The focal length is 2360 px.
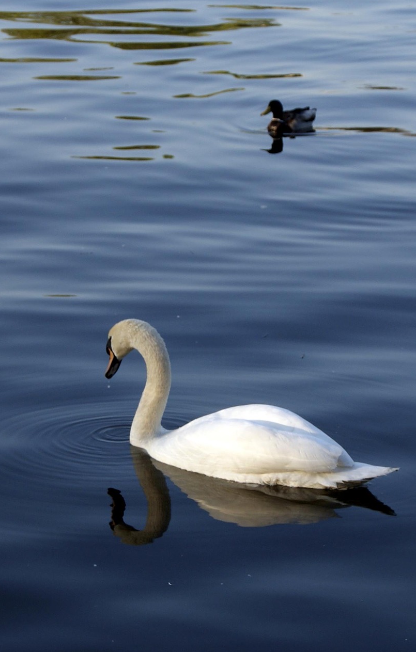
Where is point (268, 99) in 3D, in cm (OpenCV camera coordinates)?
(100, -373, 3894)

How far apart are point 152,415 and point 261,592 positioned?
3.47 m

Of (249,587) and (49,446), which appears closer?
(249,587)

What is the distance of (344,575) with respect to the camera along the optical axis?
1156 centimetres

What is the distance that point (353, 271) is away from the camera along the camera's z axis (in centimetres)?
2167

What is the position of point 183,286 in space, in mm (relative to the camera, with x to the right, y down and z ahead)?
(-213, -349, 20719)

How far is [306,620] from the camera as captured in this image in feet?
35.5

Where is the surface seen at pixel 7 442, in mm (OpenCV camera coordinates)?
(-1226, 711, 14461)

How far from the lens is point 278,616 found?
1086 centimetres

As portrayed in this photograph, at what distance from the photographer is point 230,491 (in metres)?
13.4

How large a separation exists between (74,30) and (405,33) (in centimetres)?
720

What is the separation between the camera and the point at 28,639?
1063 cm

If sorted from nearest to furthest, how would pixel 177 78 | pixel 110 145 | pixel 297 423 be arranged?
pixel 297 423, pixel 110 145, pixel 177 78

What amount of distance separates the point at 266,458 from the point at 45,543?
1491mm

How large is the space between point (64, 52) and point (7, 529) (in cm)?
3272

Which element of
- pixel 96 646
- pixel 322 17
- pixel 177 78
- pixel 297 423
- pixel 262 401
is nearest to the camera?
pixel 96 646

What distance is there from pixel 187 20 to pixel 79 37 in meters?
4.63

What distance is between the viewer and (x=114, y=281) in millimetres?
20984

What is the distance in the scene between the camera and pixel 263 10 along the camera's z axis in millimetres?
55246

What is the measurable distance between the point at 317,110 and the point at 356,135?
3.71m

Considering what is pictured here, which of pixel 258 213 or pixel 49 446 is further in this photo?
pixel 258 213

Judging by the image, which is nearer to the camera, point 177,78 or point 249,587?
point 249,587

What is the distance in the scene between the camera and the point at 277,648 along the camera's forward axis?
10.4 meters
